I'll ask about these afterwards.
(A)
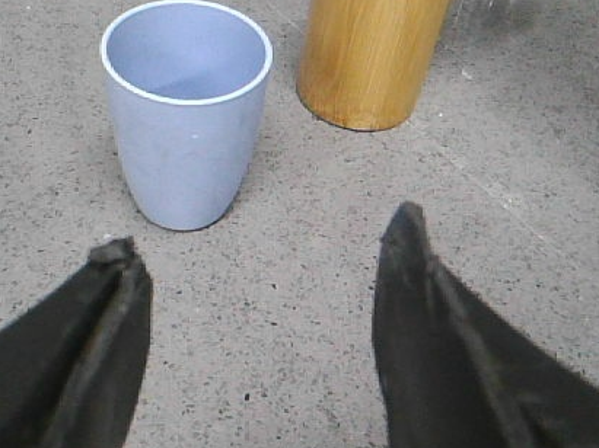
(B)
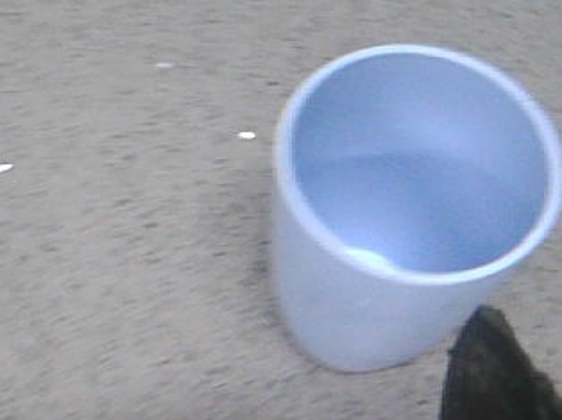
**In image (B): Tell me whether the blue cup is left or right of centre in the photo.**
right

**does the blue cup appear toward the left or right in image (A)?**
left

